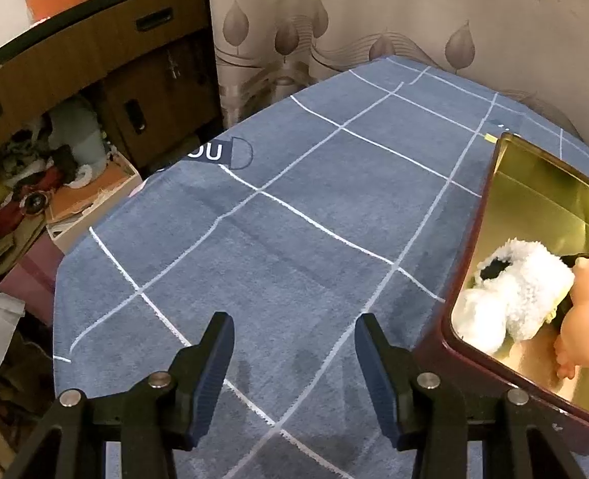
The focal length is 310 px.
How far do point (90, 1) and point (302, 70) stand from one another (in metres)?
0.50

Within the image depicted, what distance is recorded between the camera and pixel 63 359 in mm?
159

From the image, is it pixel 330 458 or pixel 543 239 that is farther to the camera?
pixel 543 239

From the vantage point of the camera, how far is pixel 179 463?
4.85 inches

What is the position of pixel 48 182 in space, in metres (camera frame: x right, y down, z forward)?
(-0.646, -0.148, 0.626)

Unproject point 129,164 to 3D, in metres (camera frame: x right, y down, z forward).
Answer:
(-0.432, -0.196, 0.725)

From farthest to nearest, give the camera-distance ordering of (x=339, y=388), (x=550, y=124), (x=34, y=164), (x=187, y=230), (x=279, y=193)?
(x=34, y=164) → (x=550, y=124) → (x=279, y=193) → (x=187, y=230) → (x=339, y=388)

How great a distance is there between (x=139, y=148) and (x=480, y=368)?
81.7 centimetres

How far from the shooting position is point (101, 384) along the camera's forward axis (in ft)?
0.48

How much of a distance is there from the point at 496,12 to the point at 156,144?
79.9 centimetres

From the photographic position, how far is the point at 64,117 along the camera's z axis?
0.64 m

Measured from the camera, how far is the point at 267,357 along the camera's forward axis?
16.7cm

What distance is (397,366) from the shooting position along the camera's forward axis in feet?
0.27

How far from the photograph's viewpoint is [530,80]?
0.34 meters

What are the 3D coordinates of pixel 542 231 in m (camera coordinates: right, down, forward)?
(0.227, -0.007, 0.222)

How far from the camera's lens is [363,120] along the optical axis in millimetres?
324

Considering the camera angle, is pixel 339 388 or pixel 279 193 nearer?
pixel 339 388

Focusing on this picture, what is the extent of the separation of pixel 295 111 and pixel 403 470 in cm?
33.2

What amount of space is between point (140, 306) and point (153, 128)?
664 millimetres

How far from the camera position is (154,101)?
0.66 m

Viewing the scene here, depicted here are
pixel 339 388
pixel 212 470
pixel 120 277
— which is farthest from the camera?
pixel 120 277

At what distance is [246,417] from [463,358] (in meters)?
0.11

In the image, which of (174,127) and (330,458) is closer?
(330,458)
